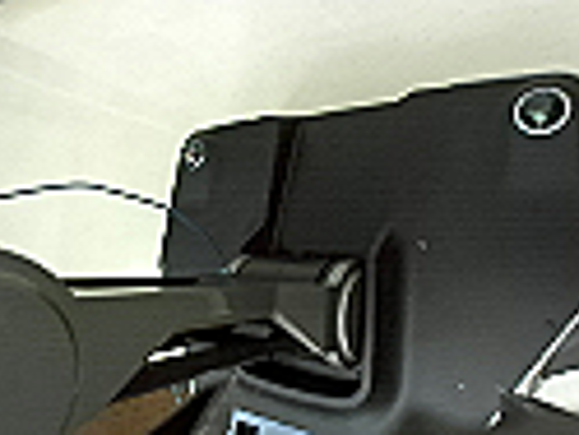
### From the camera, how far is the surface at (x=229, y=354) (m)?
Approx. 0.372m.

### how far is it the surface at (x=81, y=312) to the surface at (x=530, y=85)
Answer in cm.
Approx. 49.2cm.

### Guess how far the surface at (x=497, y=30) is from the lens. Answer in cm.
Approx. 75.5cm.

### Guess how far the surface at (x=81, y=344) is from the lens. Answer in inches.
Approx. 9.1in.

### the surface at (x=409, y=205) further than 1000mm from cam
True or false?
False.

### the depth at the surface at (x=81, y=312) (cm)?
Approx. 23.1cm.

